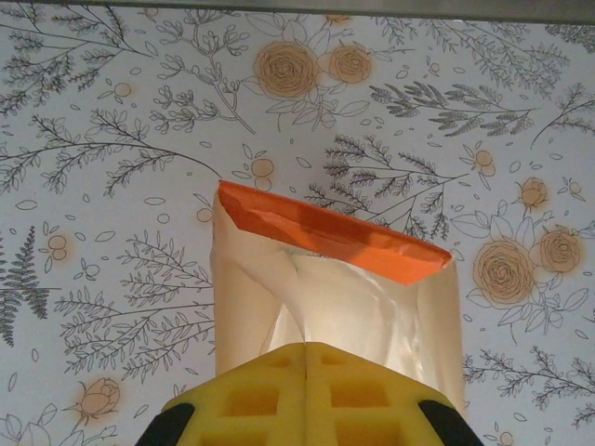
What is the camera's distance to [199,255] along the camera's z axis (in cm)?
20.0

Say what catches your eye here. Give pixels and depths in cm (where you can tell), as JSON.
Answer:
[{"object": "pack", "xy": [240, 297]}, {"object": "floral cloth", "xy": [112, 111], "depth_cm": 20.8}]

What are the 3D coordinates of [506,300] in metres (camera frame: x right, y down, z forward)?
(0.123, 0.047, 0.215)

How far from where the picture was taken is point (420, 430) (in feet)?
0.181

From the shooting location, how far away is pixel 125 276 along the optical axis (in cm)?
19.4

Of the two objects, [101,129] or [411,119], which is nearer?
[101,129]

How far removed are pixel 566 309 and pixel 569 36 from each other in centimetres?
19.0

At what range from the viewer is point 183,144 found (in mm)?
210

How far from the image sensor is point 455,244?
8.57 inches

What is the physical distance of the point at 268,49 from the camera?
22.6 centimetres

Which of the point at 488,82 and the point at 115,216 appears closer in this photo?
the point at 115,216

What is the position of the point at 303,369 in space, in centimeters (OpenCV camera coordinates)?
(0.1, 3.1, 7.5)

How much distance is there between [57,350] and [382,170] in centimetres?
20.3

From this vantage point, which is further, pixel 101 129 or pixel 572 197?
pixel 572 197

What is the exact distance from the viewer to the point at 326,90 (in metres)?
0.226

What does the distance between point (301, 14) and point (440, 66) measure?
0.097 metres

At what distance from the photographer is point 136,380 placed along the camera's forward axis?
0.186m

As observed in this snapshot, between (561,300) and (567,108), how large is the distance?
129 mm
